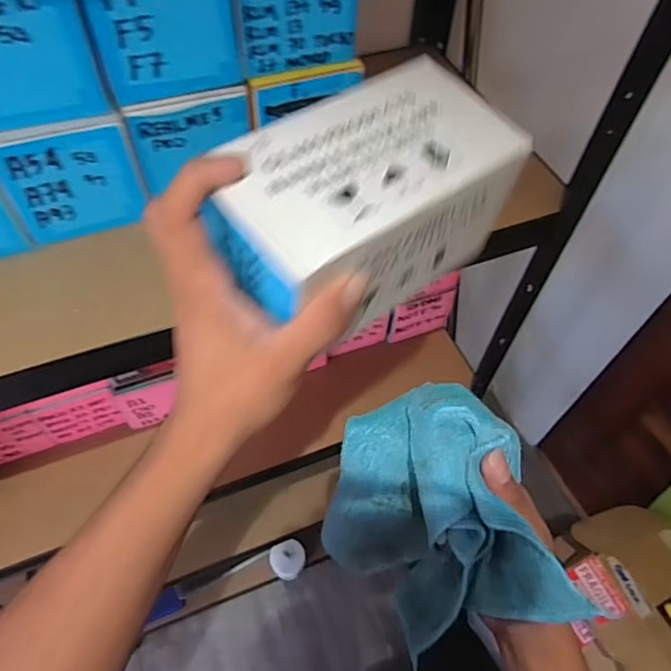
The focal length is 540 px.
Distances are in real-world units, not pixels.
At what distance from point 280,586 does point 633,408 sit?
94.2 centimetres

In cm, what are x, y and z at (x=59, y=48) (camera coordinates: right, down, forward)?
(-17.7, -18.4, 34.9)

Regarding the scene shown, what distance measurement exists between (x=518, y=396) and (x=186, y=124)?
54.13 inches

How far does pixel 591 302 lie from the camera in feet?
3.926

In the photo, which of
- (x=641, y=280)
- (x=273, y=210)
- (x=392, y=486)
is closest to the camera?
(x=273, y=210)

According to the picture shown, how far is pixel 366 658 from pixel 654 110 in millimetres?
1290

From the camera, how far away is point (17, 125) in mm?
376

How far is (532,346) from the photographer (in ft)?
4.716

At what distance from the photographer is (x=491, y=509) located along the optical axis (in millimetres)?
319

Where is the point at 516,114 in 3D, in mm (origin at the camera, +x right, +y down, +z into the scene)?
(227, -278, 683)

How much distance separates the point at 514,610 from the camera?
12.78 inches

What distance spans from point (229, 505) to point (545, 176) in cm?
80.1

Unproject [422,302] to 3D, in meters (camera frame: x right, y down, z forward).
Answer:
(0.123, -0.047, 0.764)

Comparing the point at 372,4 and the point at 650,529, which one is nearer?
the point at 372,4

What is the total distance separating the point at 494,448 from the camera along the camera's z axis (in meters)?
0.339

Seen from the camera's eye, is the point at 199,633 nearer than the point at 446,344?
No

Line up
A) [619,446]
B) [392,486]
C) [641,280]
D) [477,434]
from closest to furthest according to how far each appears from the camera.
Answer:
1. [477,434]
2. [392,486]
3. [641,280]
4. [619,446]

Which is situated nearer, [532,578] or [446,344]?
[532,578]

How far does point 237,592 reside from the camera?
1.246m

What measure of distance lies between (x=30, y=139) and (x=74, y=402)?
36.9 cm

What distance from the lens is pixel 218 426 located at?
287 mm

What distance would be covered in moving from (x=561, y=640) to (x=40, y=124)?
500mm

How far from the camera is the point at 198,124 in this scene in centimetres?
41.8
